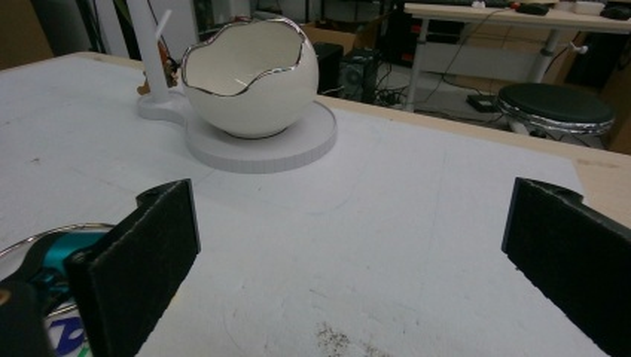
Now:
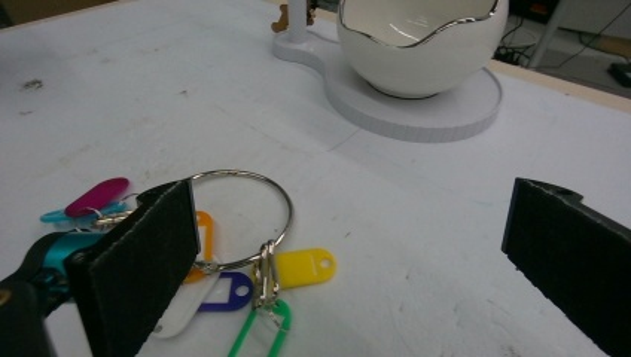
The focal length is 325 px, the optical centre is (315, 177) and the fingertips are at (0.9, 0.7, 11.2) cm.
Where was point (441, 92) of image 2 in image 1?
[284, 130]
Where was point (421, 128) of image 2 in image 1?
[264, 161]
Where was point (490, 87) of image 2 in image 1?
[327, 120]
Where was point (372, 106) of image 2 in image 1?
[224, 148]
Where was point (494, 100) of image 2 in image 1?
[329, 130]
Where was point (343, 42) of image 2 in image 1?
[189, 98]
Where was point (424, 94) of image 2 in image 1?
[269, 133]
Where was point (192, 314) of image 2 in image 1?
out of view
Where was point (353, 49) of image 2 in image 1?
[197, 103]
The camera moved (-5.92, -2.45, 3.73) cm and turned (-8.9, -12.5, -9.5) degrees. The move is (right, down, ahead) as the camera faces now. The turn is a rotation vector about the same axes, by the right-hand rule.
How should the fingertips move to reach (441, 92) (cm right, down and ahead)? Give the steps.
Same point in image 1: (284, 130)
Lens distortion: small
With the camera's turn undone = (284, 130) rotated by (8.9, 12.5, 9.5) degrees = (368, 78)
Disparity in x = 368 - 441 = -73 px
Pixels from centre = 368 - 315 = 53 px
Depth = (focal length * move right - pixels from centre * move ahead) / disparity = (325 * (-5.92) - 53 * 3.73) / (-73) = (-1924 - 197.69) / (-73) = -2121.69 / (-73) = 29.1 cm
Right of the camera = (x - centre x) * depth / focal length = (441 - 315) * 29.1 / 325 = 11.3 cm
Down from the camera = (y - centre y) * depth / focal length = (92 - 177) * 29.1 / 325 = -7.6 cm
Offset = (right, down, depth) - fingertips = (11.3, -7.6, 29.1) - (0.9, 0.7, 11.2) = (10.4, -8.3, 17.9) cm
If I closed now, would that point be between the fingertips? no
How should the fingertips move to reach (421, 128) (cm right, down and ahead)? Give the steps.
Same point in image 1: (264, 161)
Lens distortion: small
With the camera's turn undone = (264, 161) rotated by (8.9, 12.5, 9.5) degrees = (342, 108)
Disparity in x = 342 - 421 = -79 px
Pixels from centre = 342 - 315 = 27 px
Depth = (focal length * move right - pixels from centre * move ahead) / disparity = (325 * (-5.92) - 27 * 3.73) / (-79) = (-1924 - 100.71) / (-79) = -2024.71 / (-79) = 25.6 cm
Right of the camera = (x - centre x) * depth / focal length = (421 - 315) * 25.6 / 325 = 8.3 cm
Down from the camera = (y - centre y) * depth / focal length = (128 - 177) * 25.6 / 325 = -3.9 cm
Offset = (right, down, depth) - fingertips = (8.3, -3.9, 25.6) - (0.9, 0.7, 11.2) = (7.4, -4.6, 14.4) cm
If I closed now, would that point be between the fingertips? no
